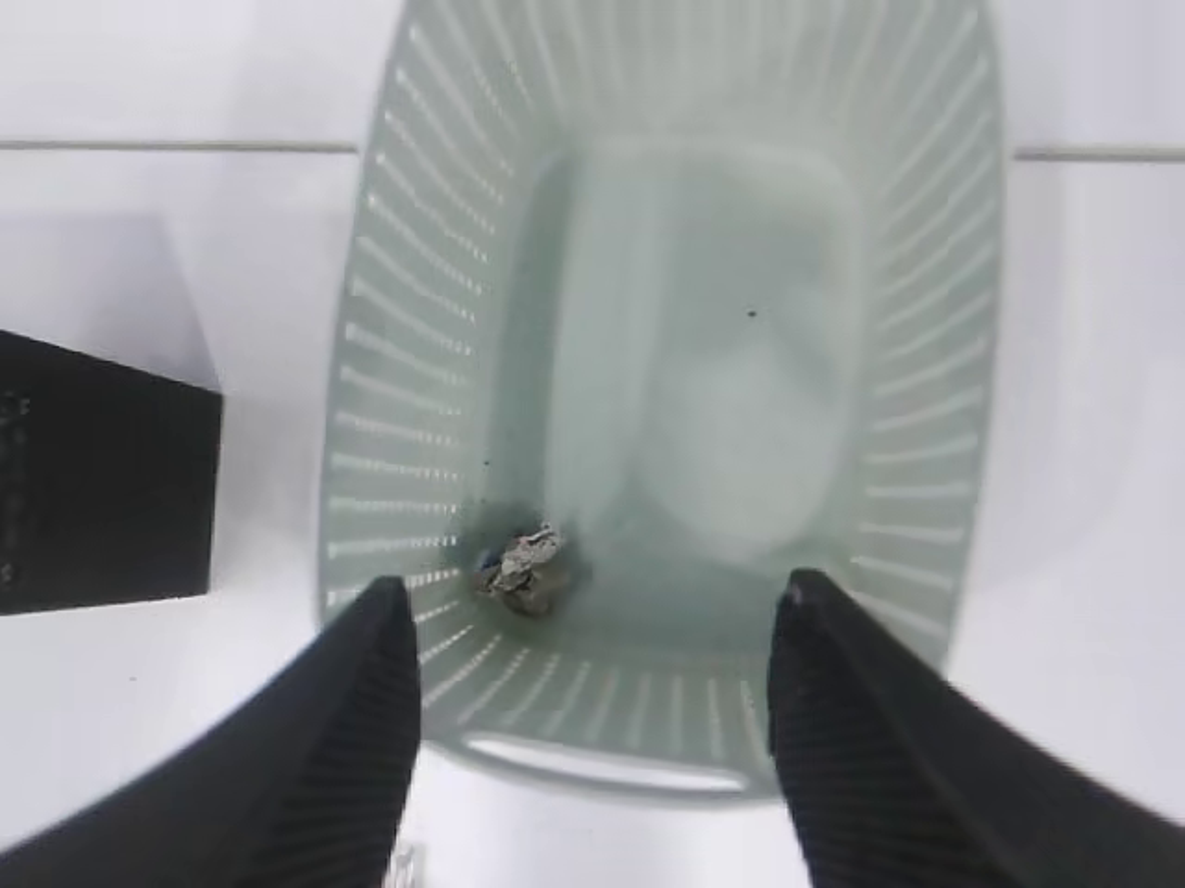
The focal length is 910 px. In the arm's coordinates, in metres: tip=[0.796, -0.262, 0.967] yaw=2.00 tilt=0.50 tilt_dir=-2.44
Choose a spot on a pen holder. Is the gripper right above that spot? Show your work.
Pen holder: at (93, 472)
Where the gripper would land: (656, 515)
Offset right in the picture ≈ -0.156 m
Offset up in the picture ≈ 0.017 m
Picture right, in the arm's axes = (cos(yaw), sin(yaw)) = (cos(2.00), sin(2.00)) = (-0.416, 0.909)
Picture up, in the arm's axes = (-sin(yaw), cos(yaw)) = (-0.909, -0.416)
Move = offset right * picture right + offset up * picture up = -0.156 * (-0.416, 0.909) + 0.017 * (-0.909, -0.416) = (0.049, -0.149) m
New position = tip + move = (0.796, -0.262) + (0.049, -0.149) = (0.845, -0.411) m
Length of the move = sqrt(0.049^2 + (-0.149)^2) = 0.157 m
Lined up (within 0.02 m)? 0.157 >= 0.02, so no
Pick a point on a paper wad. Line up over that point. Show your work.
Paper wad: at (528, 565)
Where the gripper would land: (656, 515)
Offset right in the picture ≈ -0.041 m
Offset up in the picture ≈ -0.015 m
Picture right, in the arm's axes = (cos(yaw), sin(yaw)) = (cos(2.00), sin(2.00)) = (-0.416, 0.909)
Picture up, in the arm's axes = (-sin(yaw), cos(yaw)) = (-0.909, -0.416)
Move = offset right * picture right + offset up * picture up = -0.041 * (-0.416, 0.909) + (-0.015) * (-0.909, -0.416) = (0.031, -0.031) m
New position = tip + move = (0.796, -0.262) + (0.031, -0.031) = (0.827, -0.293) m
Length of the move = sqrt(0.031^2 + (-0.031)^2) = 0.044 m
Lined up to begin with (within 0.02 m)? 0.044 >= 0.02, so no
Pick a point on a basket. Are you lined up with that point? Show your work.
Basket: at (428, 278)
Where the gripper would land: (656, 515)
Offset right in the picture ≈ -0.067 m
Offset up in the picture ≈ 0.075 m
Picture right, in the arm's axes = (cos(yaw), sin(yaw)) = (cos(2.00), sin(2.00)) = (-0.416, 0.909)
Picture up, in the arm's axes = (-sin(yaw), cos(yaw)) = (-0.909, -0.416)
Move = offset right * picture right + offset up * picture up = -0.067 * (-0.416, 0.909) + 0.075 * (-0.909, -0.416) = (-0.040, -0.092) m
New position = tip + move = (0.796, -0.262) + (-0.040, -0.092) = (0.756, -0.354) m
Length of the move = sqrt((-0.040)^2 + (-0.092)^2) = 0.100 m
Lined up (within 0.02 m)? 0.100 >= 0.02, so no
